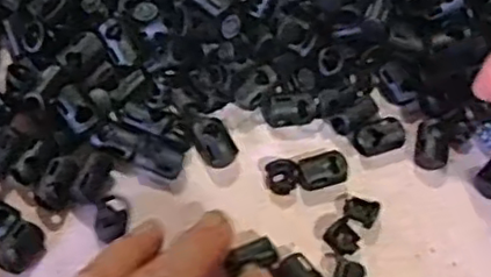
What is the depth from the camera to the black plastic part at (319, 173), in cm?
29.8
